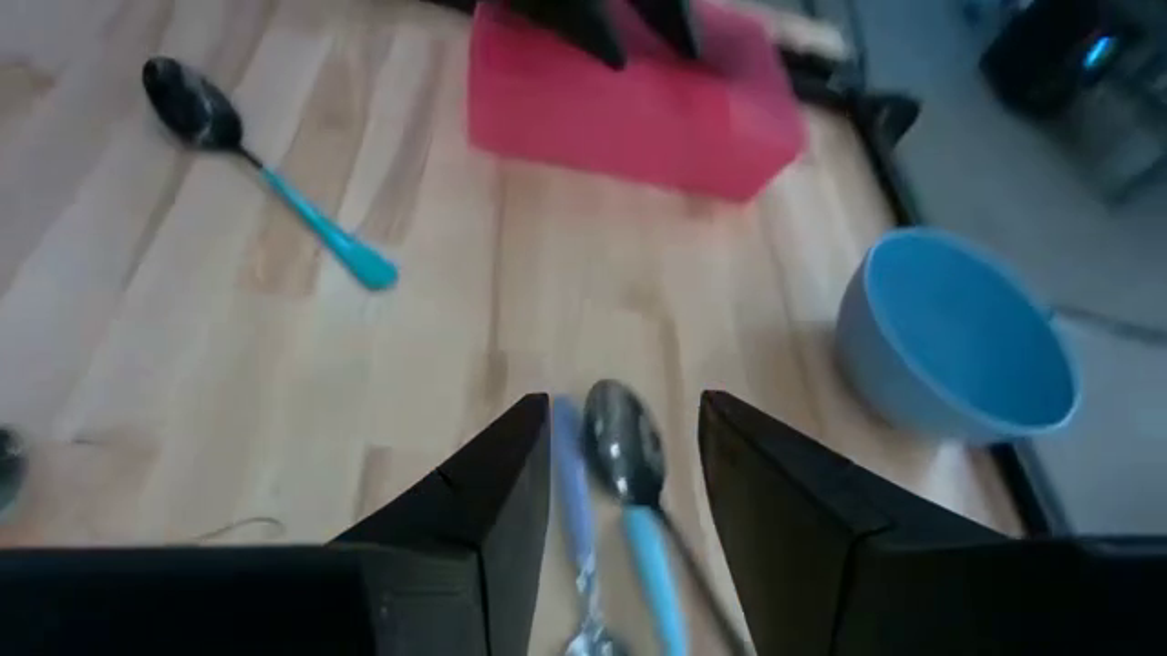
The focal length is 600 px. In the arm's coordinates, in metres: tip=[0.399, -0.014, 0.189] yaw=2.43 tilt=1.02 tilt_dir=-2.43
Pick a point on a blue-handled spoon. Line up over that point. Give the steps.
Blue-handled spoon: pixel (192, 106)
Going straight down, the gripper lands at: (501, 624)
Offset right in the picture ≈ -0.209 m
Offset up in the picture ≈ 0.258 m
Picture right, in the arm's axes = (cos(yaw), sin(yaw)) = (cos(2.43), sin(2.43)) = (-0.757, 0.653)
Picture up, in the arm's axes = (-sin(yaw), cos(yaw)) = (-0.653, -0.757)
Move = offset right × picture right + offset up × picture up = -0.209 × (-0.757, 0.653) + 0.258 × (-0.653, -0.757) = (-0.010, -0.332) m
New position = tip + move = (0.399, -0.014) + (-0.010, -0.332) = (0.389, -0.346) m
Distance to move = √((-0.010)² + (-0.332)²) = 0.332 m
Lined up already (within 0.02 m)? 0.332 ≥ 0.02, so no
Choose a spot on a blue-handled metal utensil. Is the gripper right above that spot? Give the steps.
Blue-handled metal utensil: pixel (566, 420)
Going straight down, the gripper lands at: (501, 624)
Offset right in the picture ≈ 0.027 m
Offset up in the picture ≈ 0.101 m
Picture right, in the arm's axes = (cos(yaw), sin(yaw)) = (cos(2.43), sin(2.43)) = (-0.757, 0.653)
Picture up, in the arm's axes = (-sin(yaw), cos(yaw)) = (-0.653, -0.757)
Move = offset right × picture right + offset up × picture up = 0.027 × (-0.757, 0.653) + 0.101 × (-0.653, -0.757) = (-0.086, -0.059) m
New position = tip + move = (0.399, -0.014) + (-0.086, -0.059) = (0.313, -0.073) m
Distance to move = √((-0.086)² + (-0.059)²) = 0.104 m
Lined up (within 0.02 m)? 0.104 ≥ 0.02, so no
